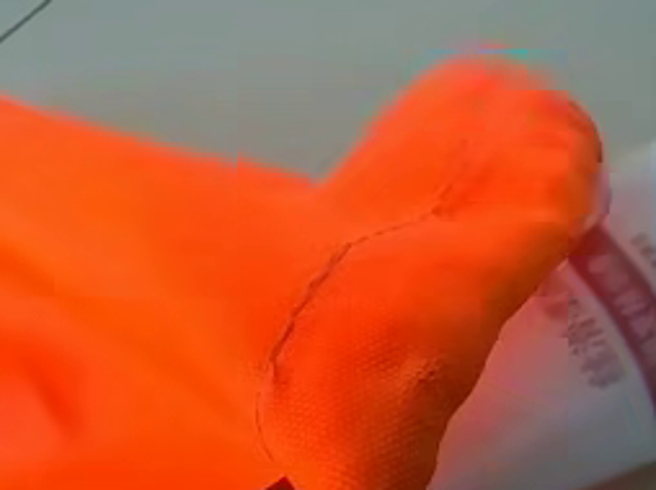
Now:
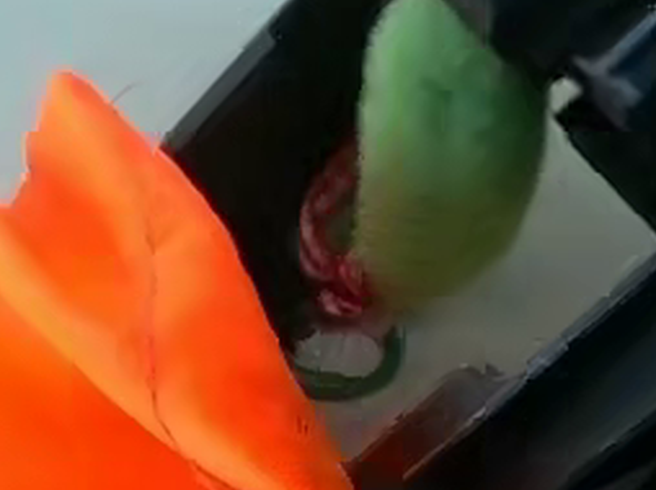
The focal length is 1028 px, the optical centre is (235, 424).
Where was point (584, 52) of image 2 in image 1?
moved
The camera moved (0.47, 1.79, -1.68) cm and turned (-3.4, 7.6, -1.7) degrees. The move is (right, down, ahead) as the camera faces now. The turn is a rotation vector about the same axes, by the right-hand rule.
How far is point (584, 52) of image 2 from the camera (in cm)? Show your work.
In image 1: it moved, so can't triangulate
Depth by eye ≈ 10.0 cm
